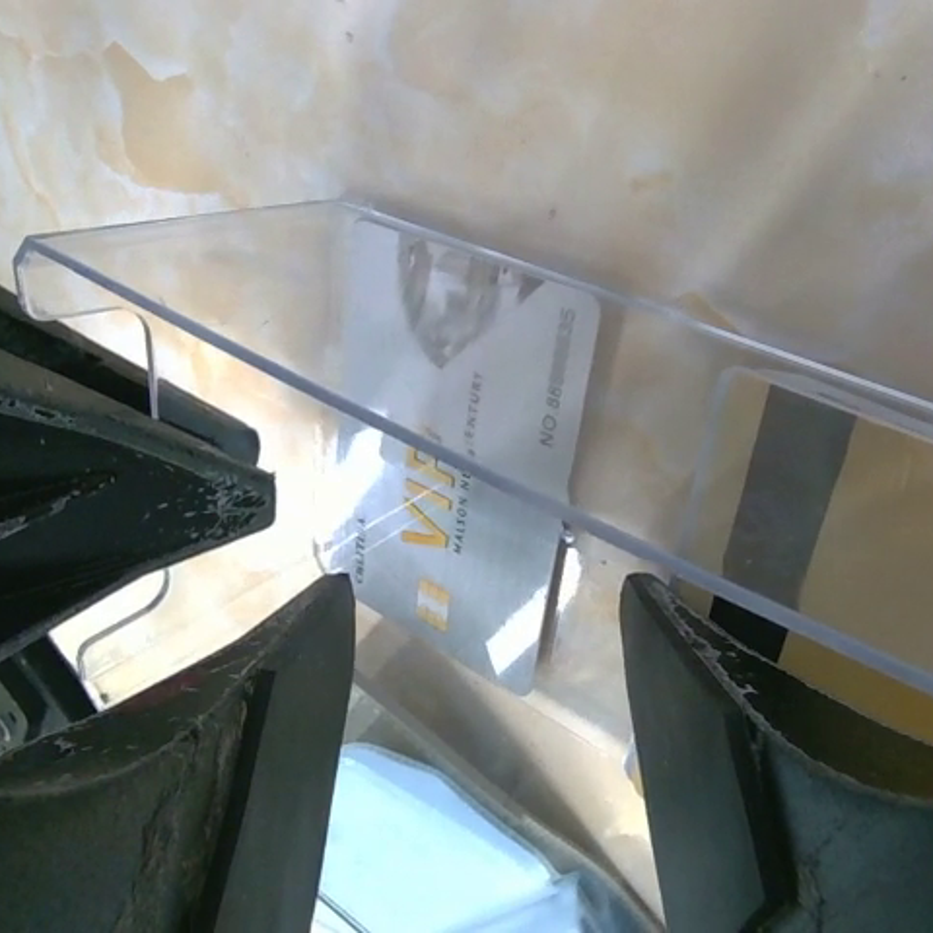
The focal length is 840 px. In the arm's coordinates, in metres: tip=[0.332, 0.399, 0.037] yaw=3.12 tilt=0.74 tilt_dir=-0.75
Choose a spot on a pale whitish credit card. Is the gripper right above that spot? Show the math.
Pale whitish credit card: at (467, 335)
Where the gripper would land: (543, 548)
Offset right in the picture ~ -0.020 m
Offset up in the picture ~ 0.038 m
Picture right, in the arm's axes = (cos(yaw), sin(yaw)) = (cos(3.12), sin(3.12)) = (-1.000, 0.022)
Picture up, in the arm's axes = (-sin(yaw), cos(yaw)) = (-0.022, -1.000)
Move = offset right * picture right + offset up * picture up = -0.020 * (-1.000, 0.022) + 0.038 * (-0.022, -1.000) = (0.019, -0.038) m
Goal = tip + move = (0.332, 0.399) + (0.019, -0.038) = (0.351, 0.361) m
Length of the move = sqrt(0.019**2 + (-0.038)**2) = 0.042 m
Lined up (within 0.02 m)? 0.042 >= 0.02, so no
